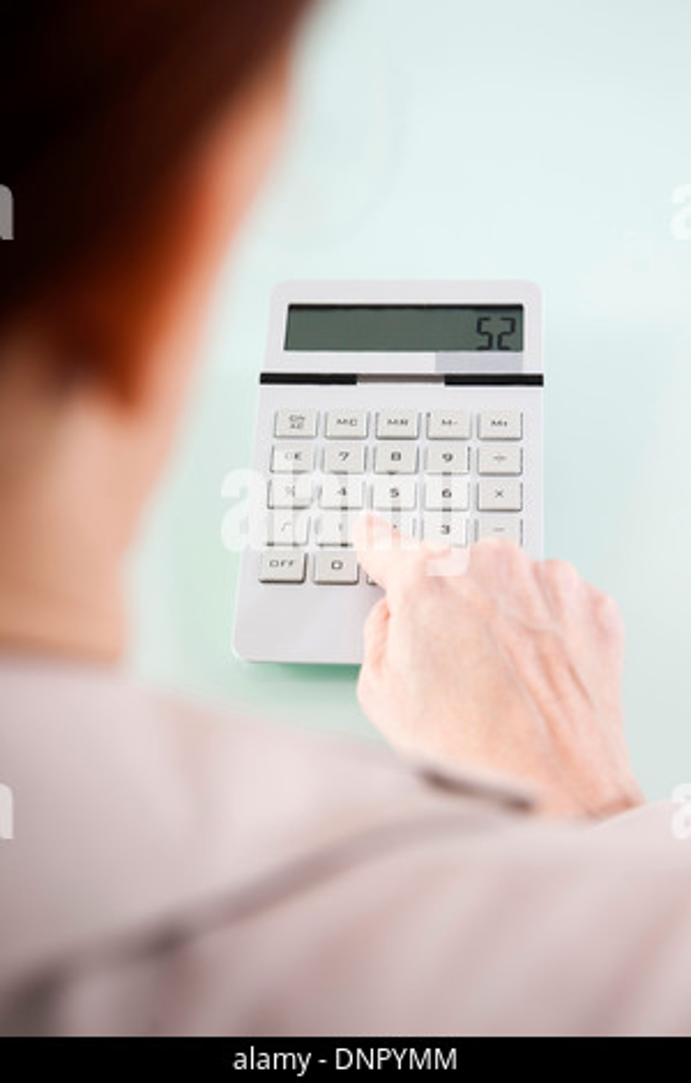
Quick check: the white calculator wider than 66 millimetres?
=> Yes
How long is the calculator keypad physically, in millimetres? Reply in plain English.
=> It comes to about 96 millimetres.
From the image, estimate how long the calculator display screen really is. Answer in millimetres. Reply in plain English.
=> Best guess, 90 millimetres.
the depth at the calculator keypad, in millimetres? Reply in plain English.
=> Somewhere near 634 millimetres.
